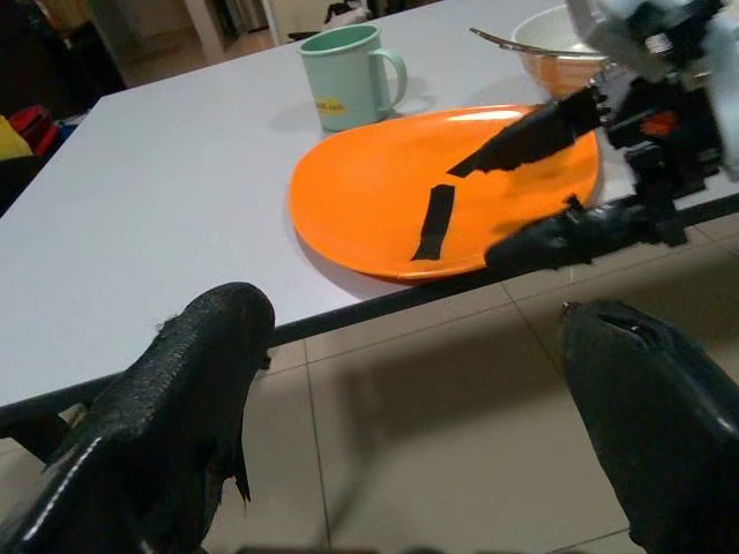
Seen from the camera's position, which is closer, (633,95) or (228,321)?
(228,321)

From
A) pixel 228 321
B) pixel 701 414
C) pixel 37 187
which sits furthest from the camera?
pixel 37 187

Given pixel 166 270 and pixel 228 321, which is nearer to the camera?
pixel 228 321

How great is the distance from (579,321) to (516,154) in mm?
215

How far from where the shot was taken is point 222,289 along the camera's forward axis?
0.091 metres

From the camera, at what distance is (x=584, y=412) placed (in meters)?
0.090

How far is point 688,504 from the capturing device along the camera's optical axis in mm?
64

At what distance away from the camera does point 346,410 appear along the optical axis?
99.4 centimetres

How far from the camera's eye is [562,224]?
211mm

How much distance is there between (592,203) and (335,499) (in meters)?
0.749

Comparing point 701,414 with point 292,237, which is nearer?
point 701,414

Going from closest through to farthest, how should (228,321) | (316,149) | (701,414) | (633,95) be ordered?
(701,414) < (228,321) < (633,95) < (316,149)

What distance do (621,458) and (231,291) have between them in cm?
7.4

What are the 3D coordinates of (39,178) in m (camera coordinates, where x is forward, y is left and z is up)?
(0.562, 0.389, 0.118)

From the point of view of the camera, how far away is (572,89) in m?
0.345

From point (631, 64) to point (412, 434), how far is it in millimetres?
843

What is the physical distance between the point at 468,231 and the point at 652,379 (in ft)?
0.786

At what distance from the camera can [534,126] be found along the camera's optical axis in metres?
0.269

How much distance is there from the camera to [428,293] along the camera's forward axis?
0.275 metres

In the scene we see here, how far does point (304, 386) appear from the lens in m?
1.065

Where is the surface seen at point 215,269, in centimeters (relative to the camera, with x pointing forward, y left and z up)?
(33.8, 11.0, 0.6)

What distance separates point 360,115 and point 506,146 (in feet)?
0.691

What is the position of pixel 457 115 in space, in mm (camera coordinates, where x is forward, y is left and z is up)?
(421, -76, 143)
